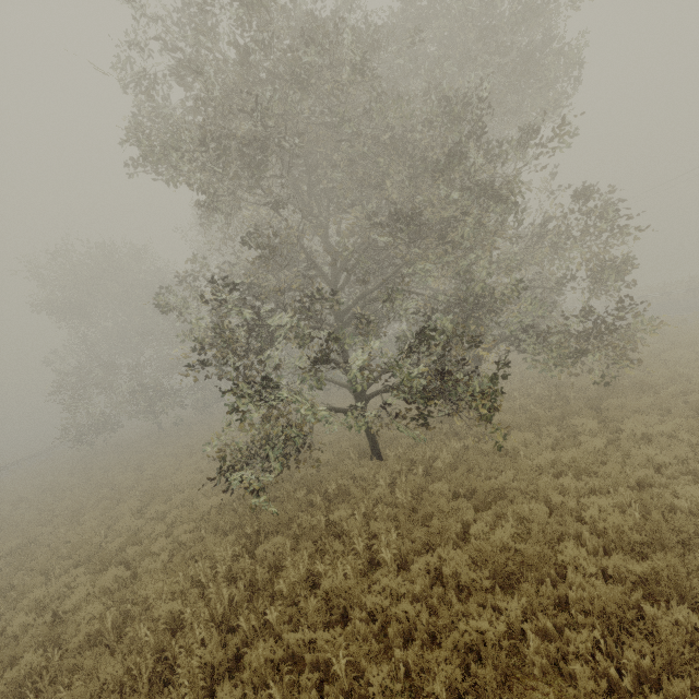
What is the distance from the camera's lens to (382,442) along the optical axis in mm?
13047

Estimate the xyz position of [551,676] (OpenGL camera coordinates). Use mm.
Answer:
(2619, -4252, -4543)

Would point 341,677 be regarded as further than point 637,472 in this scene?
No

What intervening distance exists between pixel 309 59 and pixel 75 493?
2126 centimetres

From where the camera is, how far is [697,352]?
15.0 meters

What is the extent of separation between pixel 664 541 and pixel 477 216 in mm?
7533

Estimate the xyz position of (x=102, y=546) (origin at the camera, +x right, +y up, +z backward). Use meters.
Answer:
(-8.06, -6.43, -11.39)

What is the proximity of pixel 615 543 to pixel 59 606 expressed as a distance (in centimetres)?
1250

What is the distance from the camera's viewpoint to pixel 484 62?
11.0m

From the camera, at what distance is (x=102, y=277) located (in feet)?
90.7

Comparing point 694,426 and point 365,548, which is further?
point 694,426

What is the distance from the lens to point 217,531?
420 inches

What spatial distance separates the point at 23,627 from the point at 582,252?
18.5 metres

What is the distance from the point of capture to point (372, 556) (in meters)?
7.44

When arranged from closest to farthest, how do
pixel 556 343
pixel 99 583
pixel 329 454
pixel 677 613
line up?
pixel 677 613 < pixel 99 583 < pixel 556 343 < pixel 329 454

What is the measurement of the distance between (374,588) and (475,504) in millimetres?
3314

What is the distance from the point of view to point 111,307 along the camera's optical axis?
32.2 m

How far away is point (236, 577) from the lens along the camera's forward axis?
782cm

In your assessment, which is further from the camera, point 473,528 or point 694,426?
point 694,426

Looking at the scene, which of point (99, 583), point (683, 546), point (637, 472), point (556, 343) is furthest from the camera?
point (556, 343)

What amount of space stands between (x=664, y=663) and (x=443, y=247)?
8.44 meters

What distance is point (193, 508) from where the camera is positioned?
11609 mm
